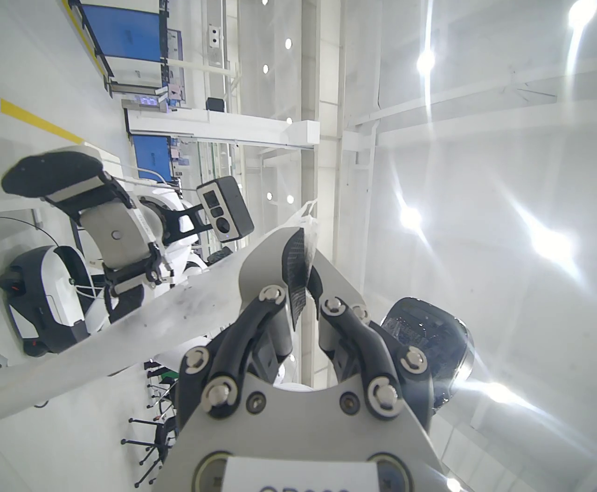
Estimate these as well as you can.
Comparing how far the surface at column 90, row 416 and the surface at column 287, row 0 are from the camera, the farther is the surface at column 287, row 0.
Looking through the camera, the surface at column 164, row 427 is about 9 feet away.
Between the surface at column 243, row 102 and the surface at column 63, row 260, the nearer to the camera turns out to be the surface at column 63, row 260.
